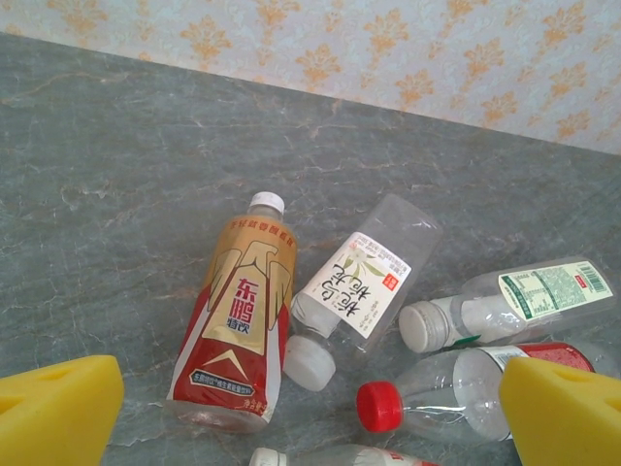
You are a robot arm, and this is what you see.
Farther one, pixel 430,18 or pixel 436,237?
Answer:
pixel 430,18
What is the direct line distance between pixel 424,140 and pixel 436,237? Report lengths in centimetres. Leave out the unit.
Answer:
22.5
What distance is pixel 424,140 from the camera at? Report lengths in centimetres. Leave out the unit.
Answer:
52.8
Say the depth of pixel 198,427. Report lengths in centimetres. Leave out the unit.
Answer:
25.5
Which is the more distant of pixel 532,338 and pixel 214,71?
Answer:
pixel 214,71
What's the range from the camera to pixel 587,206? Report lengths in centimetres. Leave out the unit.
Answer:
54.6
